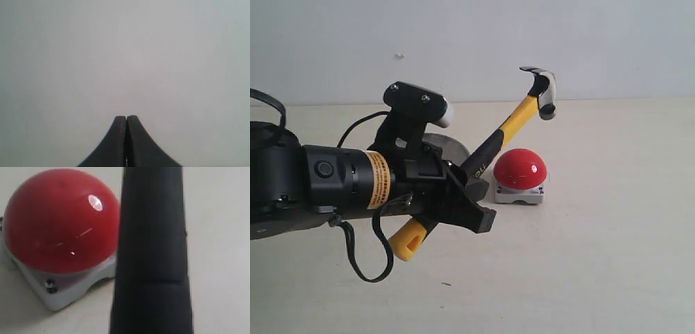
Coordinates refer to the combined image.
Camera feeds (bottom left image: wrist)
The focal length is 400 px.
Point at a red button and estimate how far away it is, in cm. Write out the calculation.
Position in the image: (60, 219)
Edge pixels: (61, 169), (61, 273)
Apparent span = 273 − 169 = 104 px
Actual span ≈ 7.7 cm
Depth = focal length × actual span ÷ apparent span = 400 × 7.7 ÷ 104 = 29.6 cm
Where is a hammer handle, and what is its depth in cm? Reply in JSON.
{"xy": [150, 273], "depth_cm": 9.1}
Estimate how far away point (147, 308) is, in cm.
8.7
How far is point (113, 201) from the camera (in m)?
0.307
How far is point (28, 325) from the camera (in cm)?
30.7
